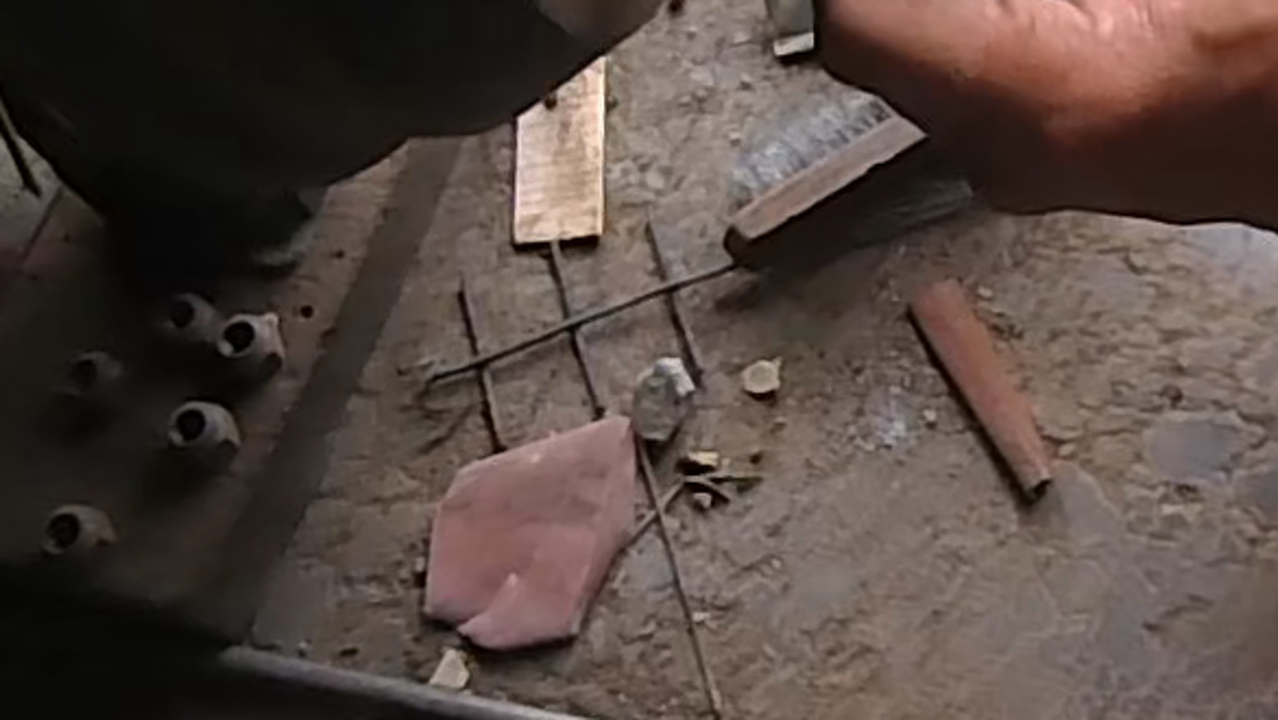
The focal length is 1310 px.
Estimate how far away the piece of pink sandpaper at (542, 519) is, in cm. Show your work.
Endpoints: (533, 441), (531, 646)
Physical size ≈ 9.2 cm
Size in pixels = sqrt((533 - 531)^2 + (646 - 441)^2) = 205 px
Distance = focal length * physical size / size in pixels = 1310 * 9.2 / 205 = 58.8 cm
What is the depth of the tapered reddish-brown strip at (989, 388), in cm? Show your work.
Endpoints: (926, 287), (1046, 485)
Physical size ≈ 10.4 cm
Size in pixels = sqrt((1046 - 926)^2 + (485 - 287)^2) = 232 px
Distance = focal length * physical size / size in pixels = 1310 * 10.4 / 232 = 58.7 cm
